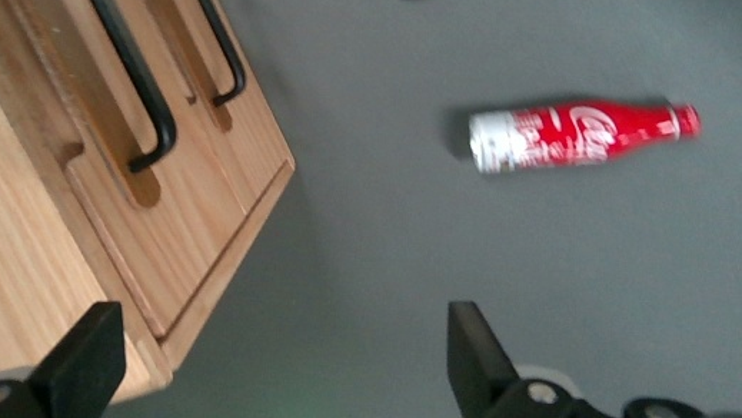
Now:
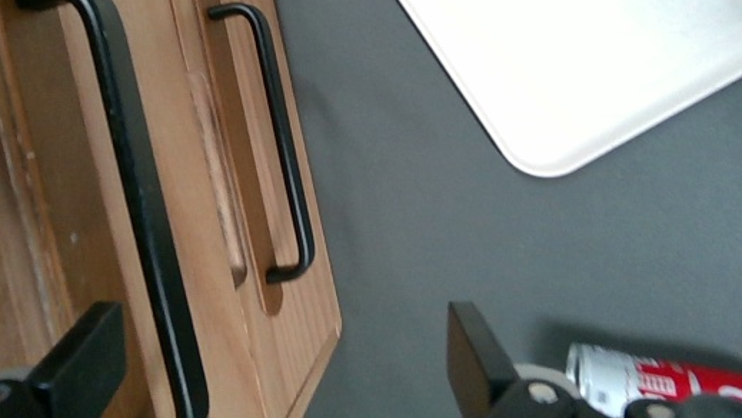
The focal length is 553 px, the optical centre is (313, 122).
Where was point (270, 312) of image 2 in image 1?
[223, 129]
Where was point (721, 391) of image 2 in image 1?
[576, 119]
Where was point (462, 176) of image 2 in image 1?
[357, 12]
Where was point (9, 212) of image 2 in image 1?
[9, 8]
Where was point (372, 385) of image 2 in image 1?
[330, 203]
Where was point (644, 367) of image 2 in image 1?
[518, 114]
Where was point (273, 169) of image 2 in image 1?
[201, 28]
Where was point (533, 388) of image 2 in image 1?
on the gripper
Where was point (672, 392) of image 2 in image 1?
[543, 130]
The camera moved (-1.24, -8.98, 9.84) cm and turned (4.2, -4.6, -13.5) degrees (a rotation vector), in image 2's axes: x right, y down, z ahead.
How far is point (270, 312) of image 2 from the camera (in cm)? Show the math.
In image 1: (223, 129)
Lens distortion: small
With the camera's turn undone = (223, 129) rotated by (-4.2, 4.6, 13.5) degrees = (264, 153)
Shift in y = 153 − 312 = -159 px
Pixels from centre = 153 − 122 = 31 px
Depth = (focal length × move down − pixels from centre × move ahead) ÷ shift = (553 × (-8.98) − 31 × 9.84) ÷ (-159) = (-4965.94 − 305.04) ÷ (-159) = -5270.98 ÷ (-159) = 33.2 cm
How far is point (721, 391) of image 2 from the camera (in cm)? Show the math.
In image 1: (576, 119)
Lens distortion: small
With the camera's turn undone = (576, 119) rotated by (-4.2, 4.6, 13.5) degrees = (622, 230)
Shift in y = 230 − 391 = -161 px
Pixels from centre = 230 − 122 = 108 px
Depth = (focal length × move down − pixels from centre × move ahead) ÷ shift = (553 × (-8.98) − 108 × 9.84) ÷ (-161) = (-4965.94 − 1062.72) ÷ (-161) = -6028.66 ÷ (-161) = 37.4 cm
